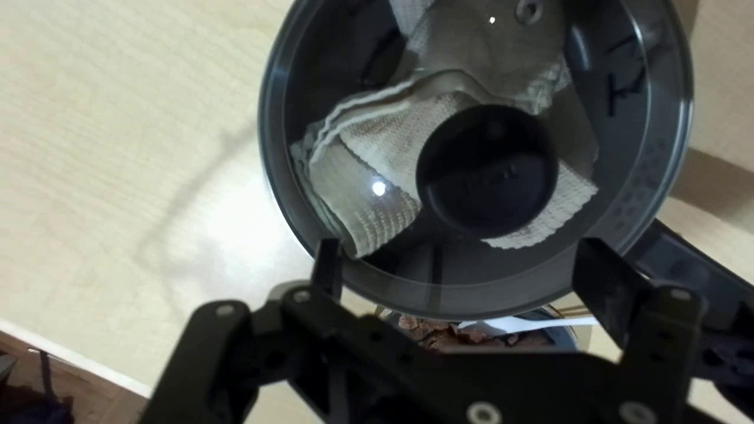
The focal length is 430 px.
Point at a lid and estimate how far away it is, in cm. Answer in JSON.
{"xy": [464, 175], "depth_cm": 18.1}
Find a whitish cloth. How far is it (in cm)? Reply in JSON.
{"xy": [357, 151], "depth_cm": 23.1}
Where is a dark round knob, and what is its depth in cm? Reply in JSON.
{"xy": [488, 159], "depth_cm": 17.7}
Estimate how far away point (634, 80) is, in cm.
22.1
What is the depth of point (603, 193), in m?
0.246
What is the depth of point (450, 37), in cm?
21.9
